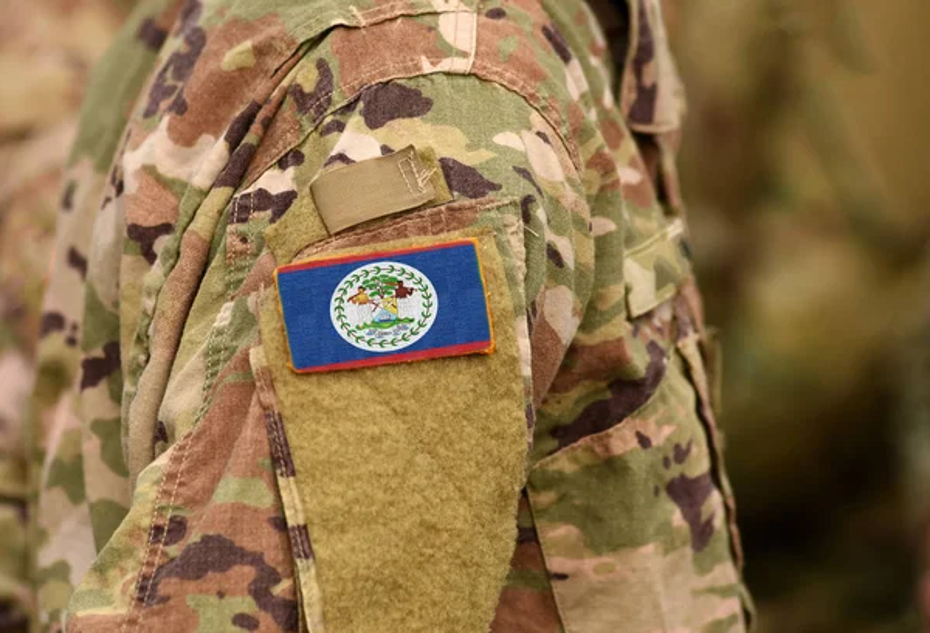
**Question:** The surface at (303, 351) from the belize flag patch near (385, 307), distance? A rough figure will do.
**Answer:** About 3 cm.

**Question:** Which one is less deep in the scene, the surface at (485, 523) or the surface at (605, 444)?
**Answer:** The surface at (485, 523).

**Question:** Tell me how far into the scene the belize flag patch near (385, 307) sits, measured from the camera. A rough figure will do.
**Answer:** About 58 cm.

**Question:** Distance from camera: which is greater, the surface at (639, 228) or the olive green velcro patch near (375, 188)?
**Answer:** The surface at (639, 228).

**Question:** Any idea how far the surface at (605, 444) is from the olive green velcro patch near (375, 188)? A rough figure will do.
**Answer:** About 18 cm.

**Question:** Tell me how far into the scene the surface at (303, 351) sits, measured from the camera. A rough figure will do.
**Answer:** About 57 cm.

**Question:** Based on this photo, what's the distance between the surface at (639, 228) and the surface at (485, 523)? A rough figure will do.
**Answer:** About 21 cm.

